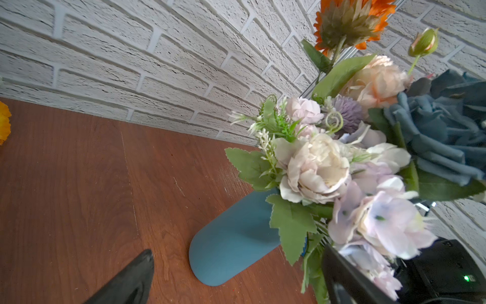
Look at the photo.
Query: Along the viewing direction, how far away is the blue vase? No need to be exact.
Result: 25 cm.
